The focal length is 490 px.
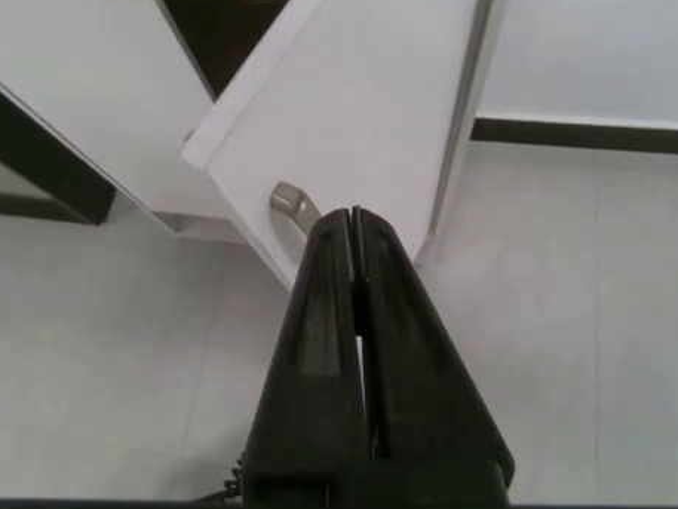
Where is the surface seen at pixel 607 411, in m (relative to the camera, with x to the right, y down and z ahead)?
(0.463, 0.272, 0.864)

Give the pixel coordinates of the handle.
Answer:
[290, 205]

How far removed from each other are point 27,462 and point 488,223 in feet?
3.544

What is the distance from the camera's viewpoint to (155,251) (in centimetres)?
109.0

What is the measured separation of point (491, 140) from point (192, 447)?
0.870 m

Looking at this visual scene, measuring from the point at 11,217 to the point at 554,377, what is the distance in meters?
1.279

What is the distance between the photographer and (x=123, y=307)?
106.1cm

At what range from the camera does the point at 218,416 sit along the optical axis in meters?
0.964

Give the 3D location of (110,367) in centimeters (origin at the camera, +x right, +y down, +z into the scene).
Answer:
(-49.5, 24.3, 102.7)

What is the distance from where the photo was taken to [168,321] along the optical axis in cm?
103.7

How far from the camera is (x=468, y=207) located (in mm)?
999

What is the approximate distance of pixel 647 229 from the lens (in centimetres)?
94.2

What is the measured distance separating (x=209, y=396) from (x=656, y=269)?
888mm

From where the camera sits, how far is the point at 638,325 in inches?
35.27

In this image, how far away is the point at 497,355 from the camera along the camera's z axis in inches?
36.12
